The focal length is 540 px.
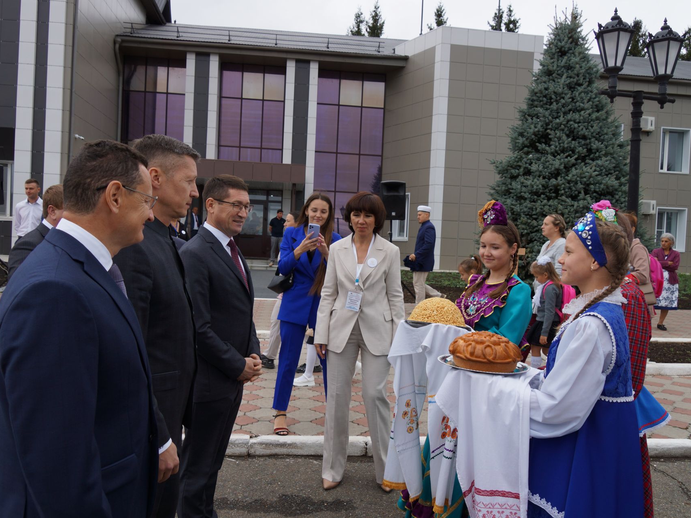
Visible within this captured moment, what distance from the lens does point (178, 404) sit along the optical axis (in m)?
2.53

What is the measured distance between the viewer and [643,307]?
8.50 ft

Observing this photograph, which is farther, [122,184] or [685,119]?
[685,119]

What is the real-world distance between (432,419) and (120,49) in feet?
79.8

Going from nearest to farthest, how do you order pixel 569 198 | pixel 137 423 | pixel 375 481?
pixel 137 423 < pixel 375 481 < pixel 569 198

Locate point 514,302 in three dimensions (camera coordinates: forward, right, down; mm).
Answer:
(3310, 1029, 265)

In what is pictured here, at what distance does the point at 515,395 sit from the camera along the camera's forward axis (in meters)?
2.34

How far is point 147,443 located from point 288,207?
73.7 ft

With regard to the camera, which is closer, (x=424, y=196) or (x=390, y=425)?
(x=390, y=425)

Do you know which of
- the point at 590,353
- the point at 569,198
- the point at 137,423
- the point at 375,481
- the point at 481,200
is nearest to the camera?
the point at 137,423

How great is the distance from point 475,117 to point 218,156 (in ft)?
35.8

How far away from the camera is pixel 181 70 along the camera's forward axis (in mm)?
23533

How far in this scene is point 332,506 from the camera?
3.73 metres

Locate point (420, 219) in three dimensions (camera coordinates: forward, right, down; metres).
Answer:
(12.42, 1.71, -0.90)

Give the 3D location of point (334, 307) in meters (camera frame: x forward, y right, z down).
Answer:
(4.24, -0.09, 0.38)

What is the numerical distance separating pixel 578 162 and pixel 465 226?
864 centimetres

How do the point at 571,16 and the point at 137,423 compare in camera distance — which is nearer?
the point at 137,423

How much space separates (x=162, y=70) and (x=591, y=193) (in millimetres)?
18466

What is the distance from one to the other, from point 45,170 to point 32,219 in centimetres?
966

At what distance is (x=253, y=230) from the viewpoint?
943 inches

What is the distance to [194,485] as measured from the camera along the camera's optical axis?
2942 millimetres

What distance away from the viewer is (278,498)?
12.5 feet

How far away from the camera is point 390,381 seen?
6.76 metres
